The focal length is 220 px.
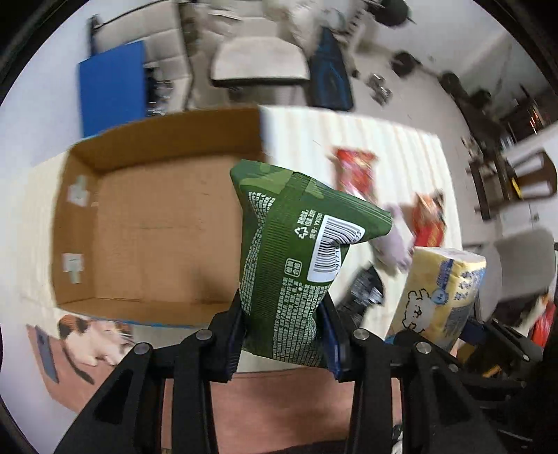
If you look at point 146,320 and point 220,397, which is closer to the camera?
point 146,320

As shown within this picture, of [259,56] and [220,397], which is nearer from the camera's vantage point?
[220,397]

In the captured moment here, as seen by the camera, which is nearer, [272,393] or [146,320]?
[146,320]

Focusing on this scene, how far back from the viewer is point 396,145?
1.192 feet

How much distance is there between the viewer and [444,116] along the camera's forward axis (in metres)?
1.272

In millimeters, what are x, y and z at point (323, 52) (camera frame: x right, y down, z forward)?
(272, -1178, 993)

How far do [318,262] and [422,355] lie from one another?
57mm

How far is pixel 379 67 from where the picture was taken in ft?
4.076

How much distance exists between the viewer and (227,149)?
28.6 centimetres

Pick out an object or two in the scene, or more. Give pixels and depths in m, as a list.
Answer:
- green snack bag (296,251): 0.079 m
- open cardboard box (157,216): 0.282 m

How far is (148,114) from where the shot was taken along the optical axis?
58.4 cm

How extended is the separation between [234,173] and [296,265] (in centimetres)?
5.1

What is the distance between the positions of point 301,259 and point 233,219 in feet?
0.755

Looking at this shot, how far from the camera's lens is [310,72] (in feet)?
3.293

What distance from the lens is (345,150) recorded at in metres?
0.326

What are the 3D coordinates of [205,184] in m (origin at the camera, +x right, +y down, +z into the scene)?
(-0.113, -0.073, 0.296)

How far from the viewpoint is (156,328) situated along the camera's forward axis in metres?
0.264

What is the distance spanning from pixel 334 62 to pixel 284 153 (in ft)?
4.001
